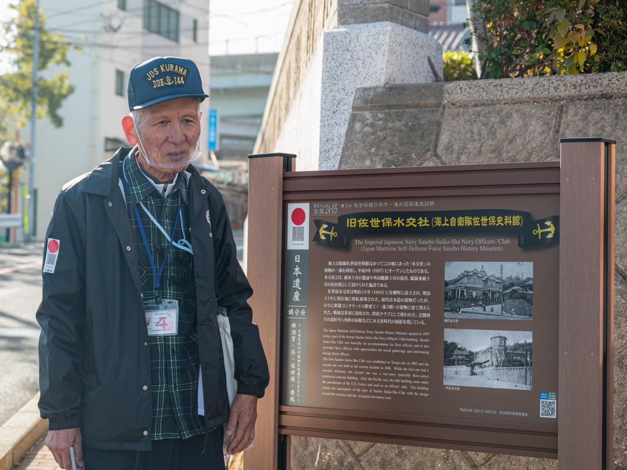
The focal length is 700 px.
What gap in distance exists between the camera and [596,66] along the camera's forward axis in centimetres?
440

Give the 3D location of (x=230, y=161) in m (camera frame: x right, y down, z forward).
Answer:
(-6.30, -5.62, 53.61)

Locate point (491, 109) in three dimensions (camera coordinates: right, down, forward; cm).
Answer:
(100, -70, 394)

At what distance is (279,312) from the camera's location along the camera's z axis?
9.86ft

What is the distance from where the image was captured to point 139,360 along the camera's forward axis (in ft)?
7.99

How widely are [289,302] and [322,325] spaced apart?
0.18m

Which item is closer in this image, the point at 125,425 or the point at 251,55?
the point at 125,425

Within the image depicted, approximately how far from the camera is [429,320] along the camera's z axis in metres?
2.75

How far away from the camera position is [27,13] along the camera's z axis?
29077 mm

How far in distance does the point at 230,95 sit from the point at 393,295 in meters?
42.5

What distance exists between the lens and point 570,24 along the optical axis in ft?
13.6

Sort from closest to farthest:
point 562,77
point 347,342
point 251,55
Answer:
1. point 347,342
2. point 562,77
3. point 251,55

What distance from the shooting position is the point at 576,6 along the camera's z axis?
424cm

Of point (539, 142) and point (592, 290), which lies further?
point (539, 142)

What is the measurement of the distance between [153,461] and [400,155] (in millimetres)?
2280

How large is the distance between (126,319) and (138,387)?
24cm

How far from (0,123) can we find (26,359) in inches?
905

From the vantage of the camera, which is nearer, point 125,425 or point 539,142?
point 125,425

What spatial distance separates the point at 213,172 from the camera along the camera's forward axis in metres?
39.0

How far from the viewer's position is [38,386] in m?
7.25

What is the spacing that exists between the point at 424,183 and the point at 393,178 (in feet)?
0.45

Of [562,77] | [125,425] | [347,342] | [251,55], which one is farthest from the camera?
[251,55]

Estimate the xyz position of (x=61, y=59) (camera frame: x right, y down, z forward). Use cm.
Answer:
(-1038, -725, 2891)
